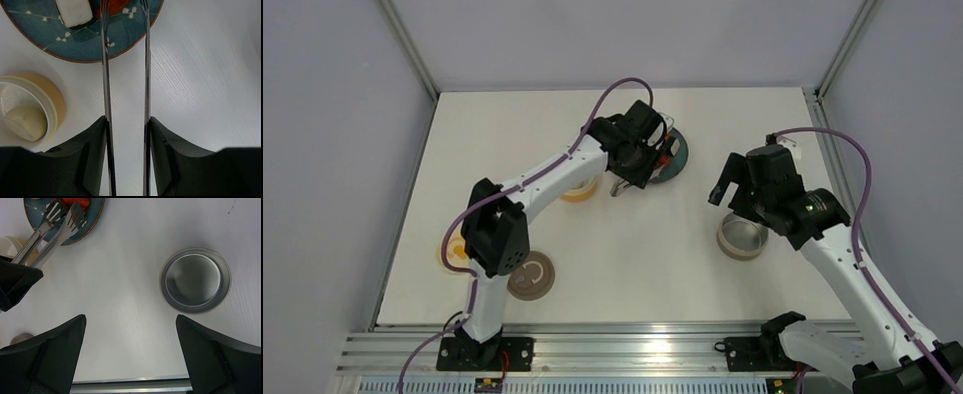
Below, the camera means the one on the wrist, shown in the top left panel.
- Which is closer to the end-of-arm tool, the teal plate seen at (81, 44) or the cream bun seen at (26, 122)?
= teal plate
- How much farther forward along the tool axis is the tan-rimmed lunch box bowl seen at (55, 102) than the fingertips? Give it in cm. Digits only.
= 6.9
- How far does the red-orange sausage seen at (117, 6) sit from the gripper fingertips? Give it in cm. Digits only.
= 15.1
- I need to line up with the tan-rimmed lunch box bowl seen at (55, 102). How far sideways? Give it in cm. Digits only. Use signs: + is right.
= -11.2
